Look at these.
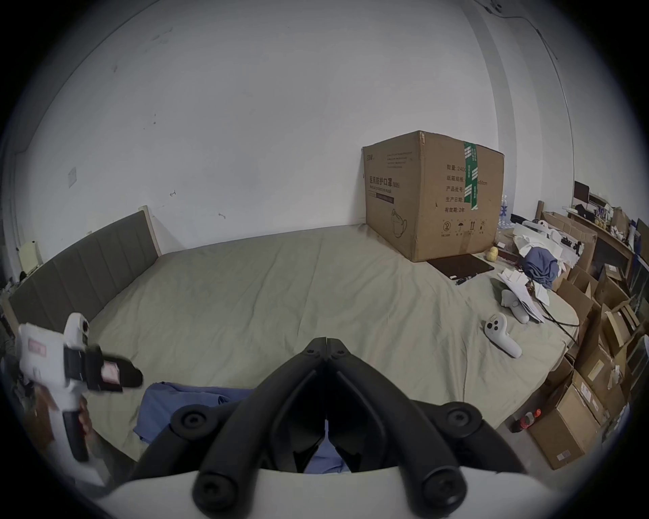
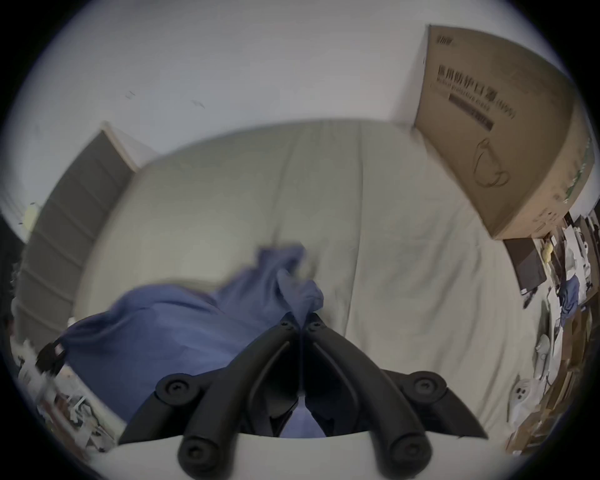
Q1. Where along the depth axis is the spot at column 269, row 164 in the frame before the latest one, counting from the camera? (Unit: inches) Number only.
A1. 40.2

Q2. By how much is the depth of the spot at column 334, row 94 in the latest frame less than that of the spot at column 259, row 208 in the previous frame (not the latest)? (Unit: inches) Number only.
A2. 23.3

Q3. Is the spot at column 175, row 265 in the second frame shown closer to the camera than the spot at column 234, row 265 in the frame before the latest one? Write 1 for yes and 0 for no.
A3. 1

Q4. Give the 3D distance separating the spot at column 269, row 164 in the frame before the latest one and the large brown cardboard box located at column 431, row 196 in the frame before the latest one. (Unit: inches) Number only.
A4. 35.2

